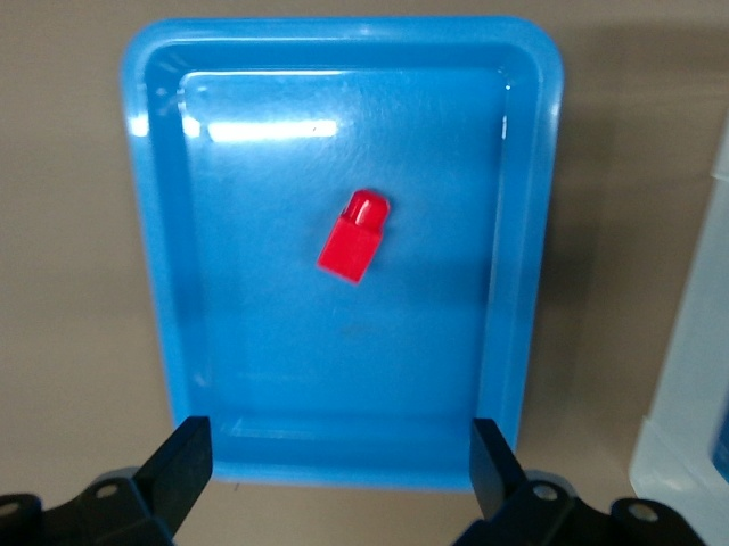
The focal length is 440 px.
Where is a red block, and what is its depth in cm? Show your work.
Location: (355, 238)
Edges: (337, 274), (376, 193)
Apparent size = √((376 - 337)² + (274 - 193)²) = 90 px
Actual size ≈ 6.0 cm
Depth = focal length · actual size / apparent size = 440 · 6.0 / 90 = 29.3 cm
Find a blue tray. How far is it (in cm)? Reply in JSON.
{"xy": [327, 380], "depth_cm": 35.5}
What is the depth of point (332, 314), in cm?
33.7
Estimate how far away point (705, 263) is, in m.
0.31
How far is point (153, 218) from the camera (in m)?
0.29
